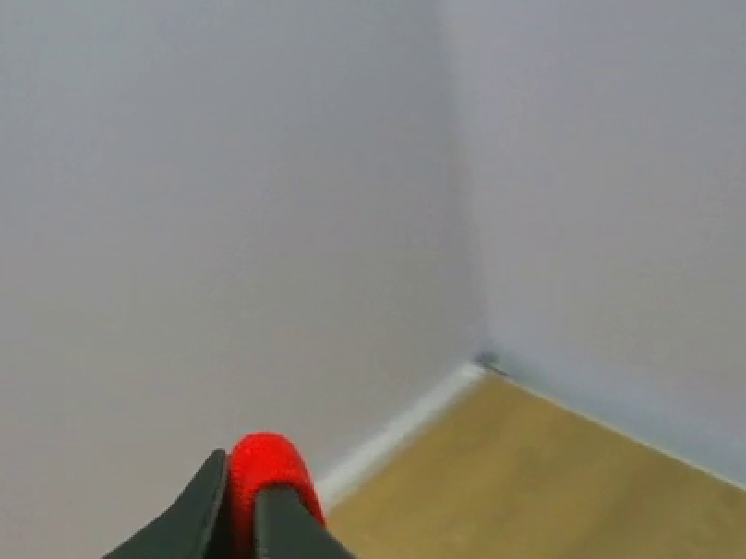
Is the red cloth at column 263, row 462 at a distance of less than 3 cm from the tips of the gripper fingers?
Yes.
